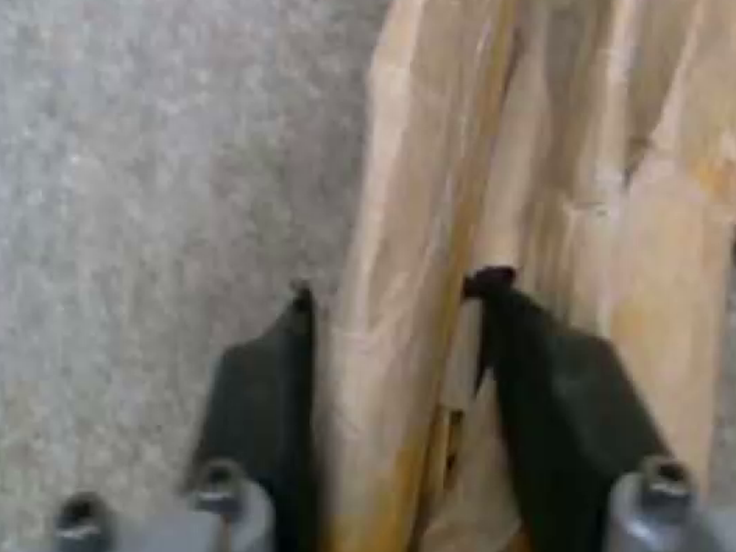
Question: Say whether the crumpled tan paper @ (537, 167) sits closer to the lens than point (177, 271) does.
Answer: Yes.

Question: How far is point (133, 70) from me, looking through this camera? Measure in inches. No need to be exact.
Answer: About 6 in.

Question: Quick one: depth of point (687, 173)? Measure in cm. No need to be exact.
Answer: About 11 cm.

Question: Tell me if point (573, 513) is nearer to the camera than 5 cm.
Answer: No.

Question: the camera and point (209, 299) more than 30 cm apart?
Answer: No.

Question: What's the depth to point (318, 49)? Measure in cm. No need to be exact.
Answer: About 15 cm.

